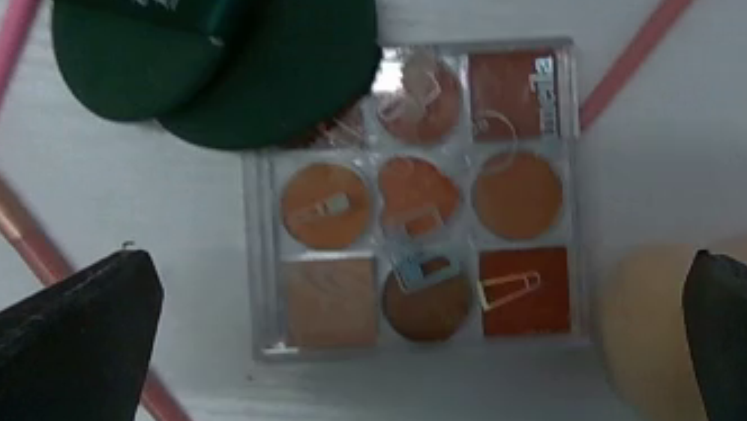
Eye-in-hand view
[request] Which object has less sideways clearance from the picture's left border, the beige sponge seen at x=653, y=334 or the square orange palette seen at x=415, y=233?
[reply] The square orange palette
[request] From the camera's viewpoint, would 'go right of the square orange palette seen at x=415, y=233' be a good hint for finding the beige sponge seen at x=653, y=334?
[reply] Yes
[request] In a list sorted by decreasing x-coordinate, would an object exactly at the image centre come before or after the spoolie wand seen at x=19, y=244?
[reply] Before
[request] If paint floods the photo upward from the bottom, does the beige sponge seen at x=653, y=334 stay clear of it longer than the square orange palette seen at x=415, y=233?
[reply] No
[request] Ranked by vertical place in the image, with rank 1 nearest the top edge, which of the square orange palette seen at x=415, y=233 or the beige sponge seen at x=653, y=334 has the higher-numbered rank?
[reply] The beige sponge
